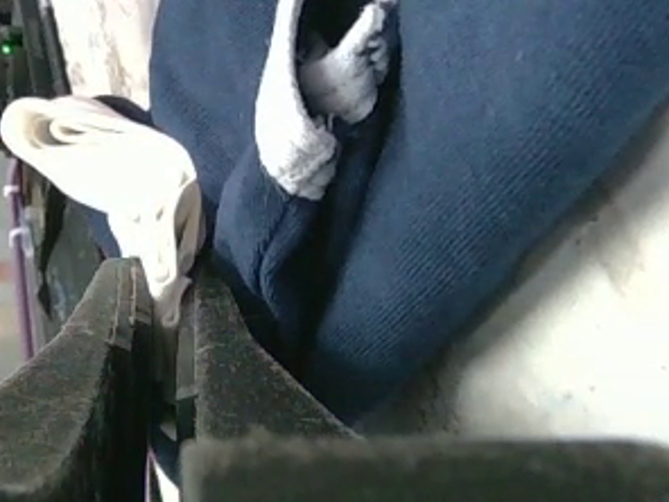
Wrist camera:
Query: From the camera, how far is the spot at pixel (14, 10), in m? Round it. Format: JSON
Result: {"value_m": 0.46}
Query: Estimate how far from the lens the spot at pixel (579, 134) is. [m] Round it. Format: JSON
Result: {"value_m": 0.08}
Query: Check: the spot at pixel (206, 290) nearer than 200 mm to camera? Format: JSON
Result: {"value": true}
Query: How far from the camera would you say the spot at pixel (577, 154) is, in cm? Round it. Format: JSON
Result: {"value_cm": 8}
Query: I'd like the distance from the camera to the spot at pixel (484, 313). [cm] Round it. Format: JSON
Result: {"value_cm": 11}
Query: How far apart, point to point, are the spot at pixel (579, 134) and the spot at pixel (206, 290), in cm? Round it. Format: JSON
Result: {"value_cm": 6}
